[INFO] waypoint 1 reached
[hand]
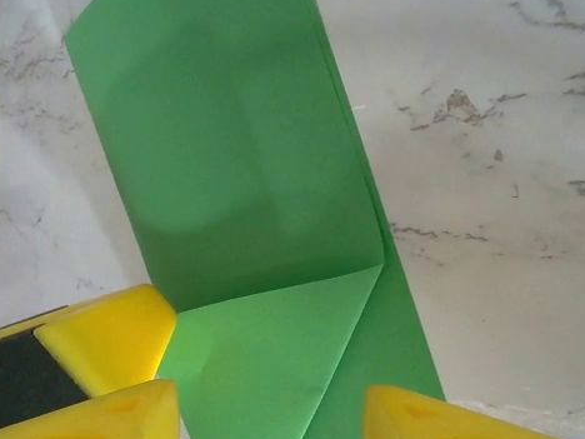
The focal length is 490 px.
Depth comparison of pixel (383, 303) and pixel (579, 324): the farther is pixel (383, 303).
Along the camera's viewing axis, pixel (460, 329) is 0.11 metres out.
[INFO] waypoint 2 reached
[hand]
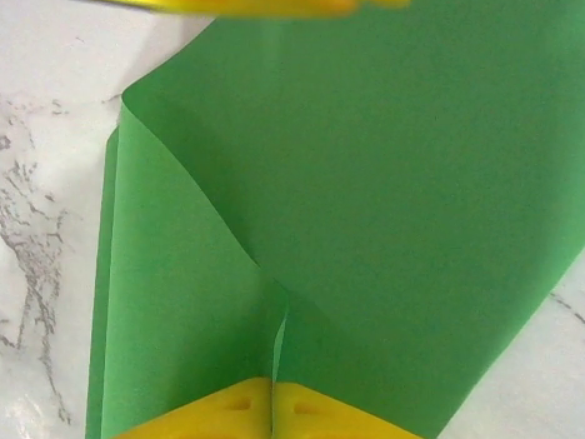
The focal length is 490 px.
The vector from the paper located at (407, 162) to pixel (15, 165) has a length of 0.10 metres.
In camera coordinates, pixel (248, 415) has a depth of 0.08 metres.
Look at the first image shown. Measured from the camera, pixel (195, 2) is 0.13 metres away.
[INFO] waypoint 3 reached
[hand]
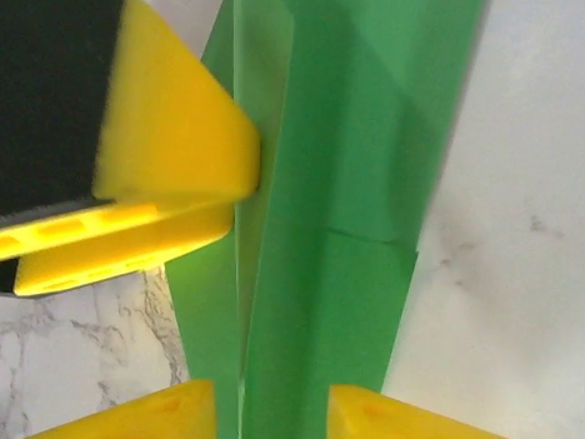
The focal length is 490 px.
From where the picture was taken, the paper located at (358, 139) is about 0.13 metres away.
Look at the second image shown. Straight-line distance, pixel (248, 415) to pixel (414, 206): 0.05 metres.
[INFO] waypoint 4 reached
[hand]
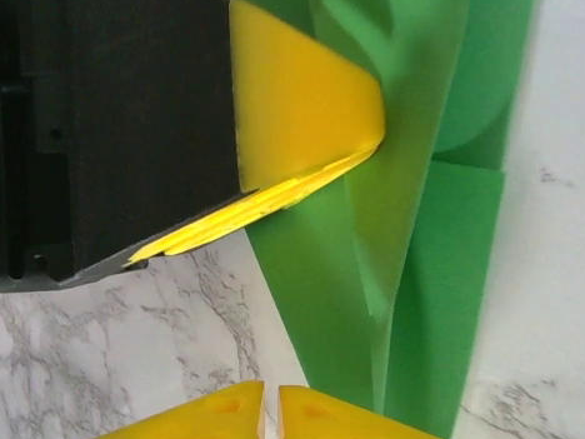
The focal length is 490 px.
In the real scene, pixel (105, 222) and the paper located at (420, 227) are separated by 0.07 metres, point to point.
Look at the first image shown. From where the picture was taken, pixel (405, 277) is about 0.11 metres away.
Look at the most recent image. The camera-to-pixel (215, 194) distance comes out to 0.09 metres.
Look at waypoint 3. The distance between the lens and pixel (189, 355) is 0.14 metres.
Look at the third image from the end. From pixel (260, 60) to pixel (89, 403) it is 0.09 metres.
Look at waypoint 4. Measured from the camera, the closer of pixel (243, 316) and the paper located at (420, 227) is the paper located at (420, 227).
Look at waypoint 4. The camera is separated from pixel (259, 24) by 0.09 metres.
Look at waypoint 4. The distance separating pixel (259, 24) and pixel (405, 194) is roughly 0.05 metres.
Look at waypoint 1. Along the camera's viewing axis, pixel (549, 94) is 0.09 metres out.
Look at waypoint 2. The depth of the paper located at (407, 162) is 0.11 metres.
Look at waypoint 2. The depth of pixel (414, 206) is 0.10 metres.
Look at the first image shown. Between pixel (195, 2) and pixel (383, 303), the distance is 0.09 metres.
